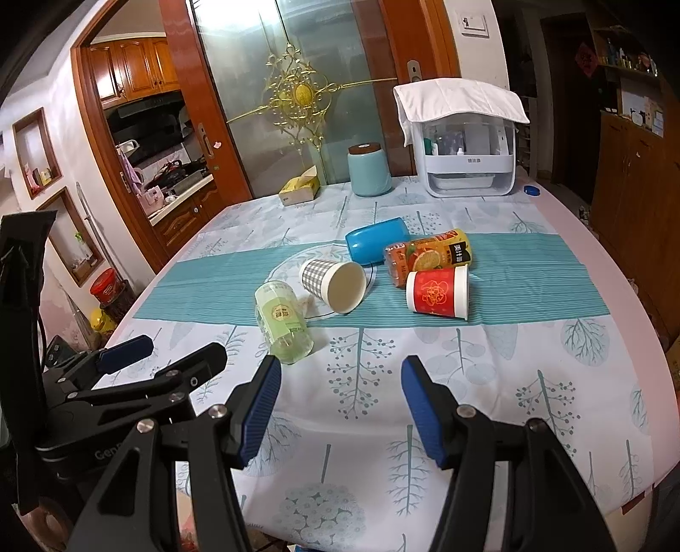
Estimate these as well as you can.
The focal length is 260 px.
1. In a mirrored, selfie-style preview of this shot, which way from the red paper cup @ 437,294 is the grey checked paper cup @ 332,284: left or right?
right
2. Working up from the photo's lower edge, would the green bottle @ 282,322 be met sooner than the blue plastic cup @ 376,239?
yes
